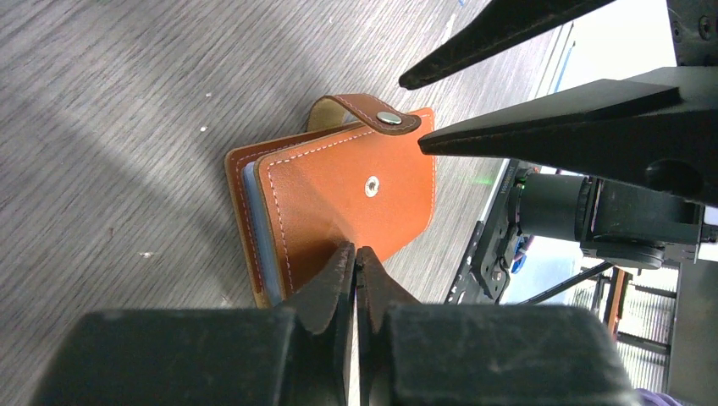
When you look at this photo, can you tell me which of the two, the surface at (665, 334) or the surface at (32, 143), is positioned farther away from the camera that took it?
The surface at (665, 334).
The surface at (261, 225) — depth in metres?
0.128 m.
depth of the surface at (19, 311)
Measure in metres.
0.093 m.
Please tell me whether the surface at (26, 259) or the surface at (615, 204) is farther from the camera.
The surface at (615, 204).
